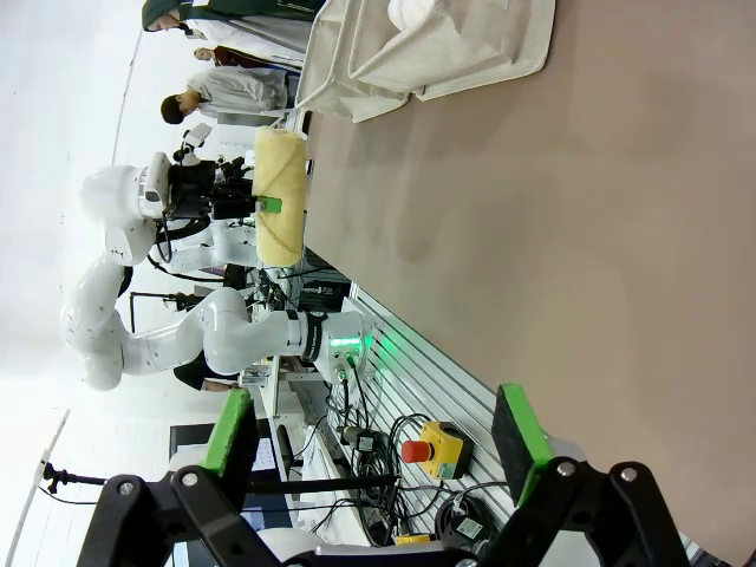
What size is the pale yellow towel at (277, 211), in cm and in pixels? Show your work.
Physical size ≈ 21.2 cm
Edges: (274, 265), (283, 129)
Size in pixels = sqrt((283 - 274)^2 + (265 - 129)^2) = 136 px
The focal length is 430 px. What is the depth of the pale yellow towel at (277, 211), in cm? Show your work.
Distance = focal length * physical size / size in pixels = 430 * 21.2 / 136 = 67.0 cm
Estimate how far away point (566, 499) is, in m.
0.09
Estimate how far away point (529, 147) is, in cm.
38.5
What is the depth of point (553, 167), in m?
0.36
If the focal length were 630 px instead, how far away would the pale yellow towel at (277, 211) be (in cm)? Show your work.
Distance = focal length * physical size / size in pixels = 630 * 21.2 / 136 = 98.2 cm
